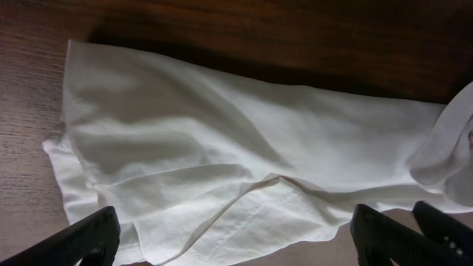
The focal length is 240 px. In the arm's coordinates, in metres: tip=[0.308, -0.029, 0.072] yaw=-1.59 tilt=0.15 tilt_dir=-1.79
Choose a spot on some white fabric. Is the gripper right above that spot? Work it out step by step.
White fabric: pixel (233, 162)
Spot straight below the gripper: (221, 142)
Error right in the image ≈ 0.008 m
Error up in the image ≈ -0.017 m
Image right, in the arm's axes = (cos(yaw), sin(yaw)) = (cos(-1.59), sin(-1.59)) = (-0.019, -1.000)
Image up, in the arm's axes = (-sin(yaw), cos(yaw)) = (1.000, -0.019)
Move = error right · image right + error up · image up = 0.008 · (-0.019, -1.000) + (-0.017) · (1.000, -0.019) = (-0.017, -0.008) m
New position = tip + move = (0.308, -0.029) + (-0.017, -0.008) = (0.291, -0.037) m
Length of the move = √((-0.017)² + (-0.008)²) = 0.019 m
Lined up (within 0.02 m)? 0.019 < 0.02, so yes
